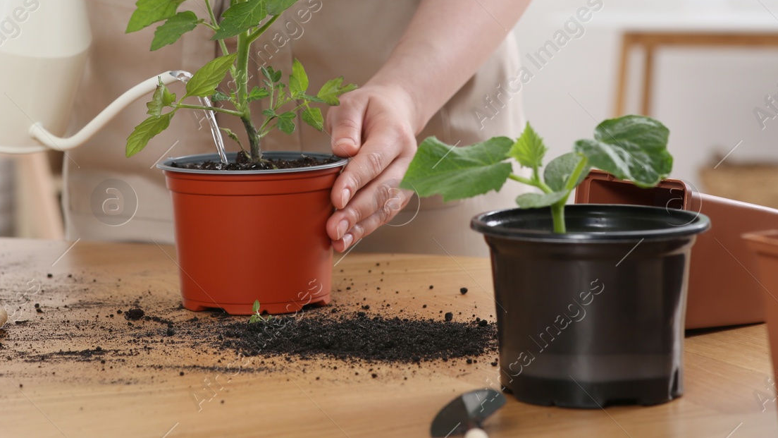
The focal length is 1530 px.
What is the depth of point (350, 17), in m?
1.279
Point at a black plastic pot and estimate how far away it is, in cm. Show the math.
Position in the image: (590, 302)
Edge pixels: (588, 204), (595, 408)
Size in the image = sqrt((595 - 588)^2 + (408 - 204)^2) = 204 px
Physical size ≈ 11.1 cm
Depth = focal length * physical size / size in the image = 1530 * 11.1 / 204 = 83.2 cm
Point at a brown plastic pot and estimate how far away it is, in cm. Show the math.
Position in the image: (712, 250)
Edge pixels: (595, 171), (764, 308)
Size in the image = sqrt((764 - 595)^2 + (308 - 171)^2) = 218 px
Physical size ≈ 13.7 cm
Depth = focal length * physical size / size in the image = 1530 * 13.7 / 218 = 96.2 cm
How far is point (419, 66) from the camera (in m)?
1.142
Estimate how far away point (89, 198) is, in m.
1.343
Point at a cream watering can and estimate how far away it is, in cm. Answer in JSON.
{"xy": [7, 48], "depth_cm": 109.7}
